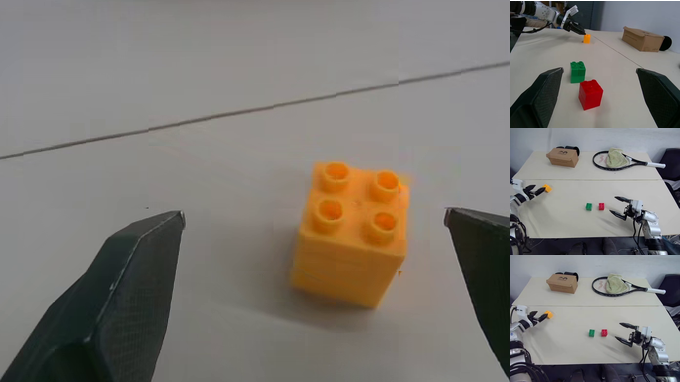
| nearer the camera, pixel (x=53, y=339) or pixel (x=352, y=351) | pixel (x=53, y=339) |
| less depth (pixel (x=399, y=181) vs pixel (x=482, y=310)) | pixel (x=482, y=310) |
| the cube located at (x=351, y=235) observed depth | 104 mm |
